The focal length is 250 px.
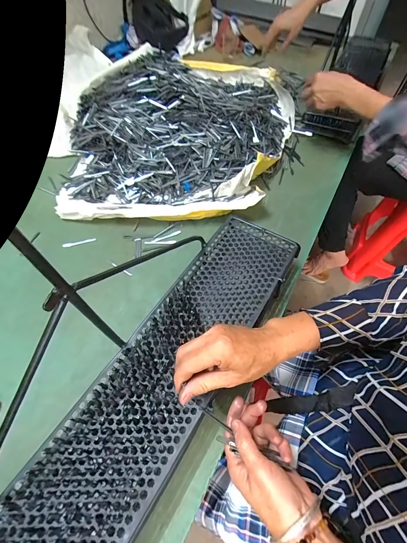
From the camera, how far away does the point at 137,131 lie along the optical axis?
2.254 feet

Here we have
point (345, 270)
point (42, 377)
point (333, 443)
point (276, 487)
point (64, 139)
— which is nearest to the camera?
point (276, 487)

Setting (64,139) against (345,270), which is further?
(345,270)

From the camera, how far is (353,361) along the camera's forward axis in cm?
35.4

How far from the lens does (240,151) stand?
0.657 meters

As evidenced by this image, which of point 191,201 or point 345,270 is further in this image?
point 345,270

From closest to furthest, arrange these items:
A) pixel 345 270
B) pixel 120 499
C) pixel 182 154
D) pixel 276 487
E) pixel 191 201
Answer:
pixel 276 487 → pixel 120 499 → pixel 191 201 → pixel 182 154 → pixel 345 270

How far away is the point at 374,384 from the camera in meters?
0.260

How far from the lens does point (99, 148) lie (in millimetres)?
671

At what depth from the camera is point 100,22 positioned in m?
1.071

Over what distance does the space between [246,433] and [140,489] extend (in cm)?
13.1

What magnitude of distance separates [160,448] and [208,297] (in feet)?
0.677

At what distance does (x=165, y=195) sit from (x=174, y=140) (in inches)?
6.73

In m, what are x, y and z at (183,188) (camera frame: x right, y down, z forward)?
(-0.046, -0.198, 0.607)

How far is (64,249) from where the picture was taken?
557 mm

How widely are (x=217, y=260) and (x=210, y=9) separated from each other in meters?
1.286

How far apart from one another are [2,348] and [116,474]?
31.6 centimetres

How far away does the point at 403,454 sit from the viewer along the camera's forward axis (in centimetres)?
19.1

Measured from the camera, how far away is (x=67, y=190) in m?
0.636

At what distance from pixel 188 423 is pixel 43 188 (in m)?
0.661

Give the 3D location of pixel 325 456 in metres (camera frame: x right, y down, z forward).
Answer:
(0.154, 0.233, 0.302)

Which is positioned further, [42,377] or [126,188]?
[126,188]

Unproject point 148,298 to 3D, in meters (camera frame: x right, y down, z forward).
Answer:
(-0.103, 0.053, 0.480)
